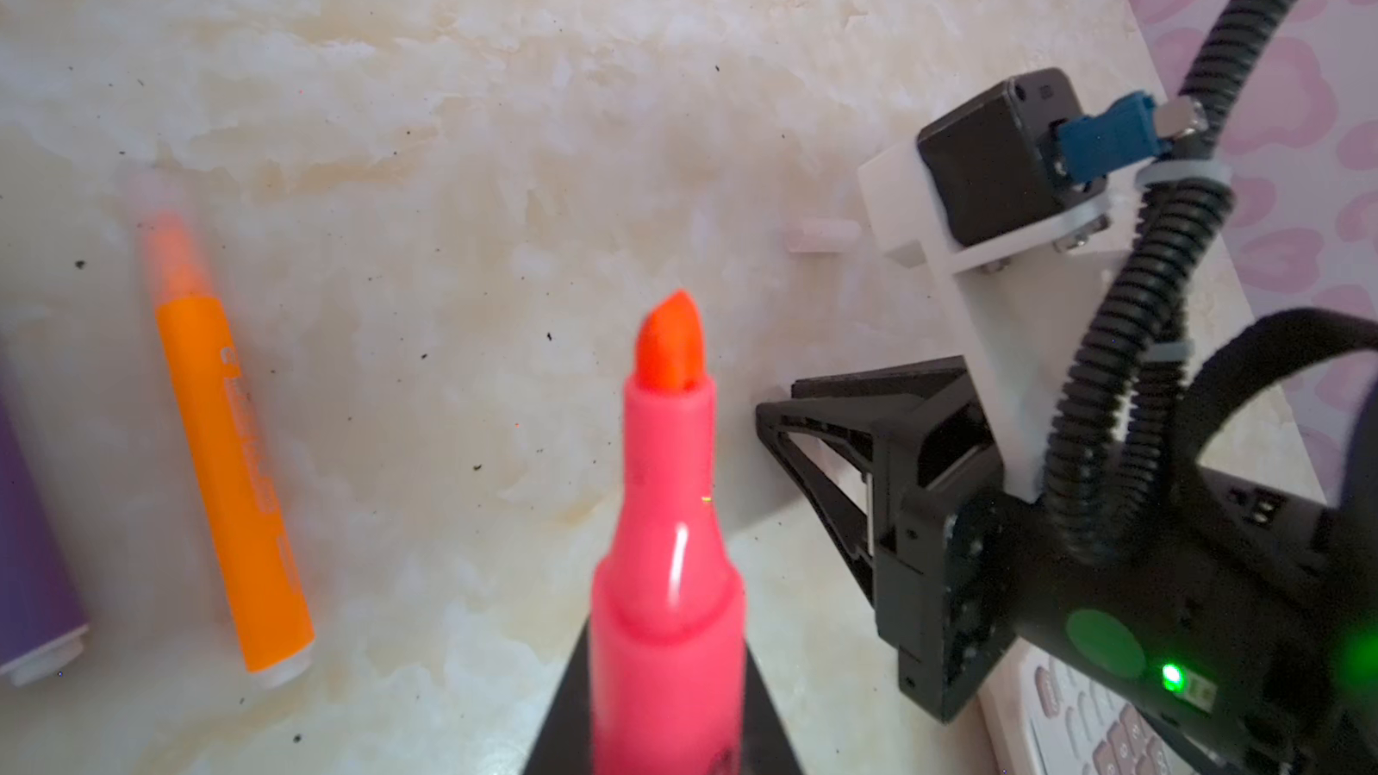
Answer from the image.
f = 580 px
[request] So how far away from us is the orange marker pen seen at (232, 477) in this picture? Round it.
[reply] 15 centimeters from the camera.
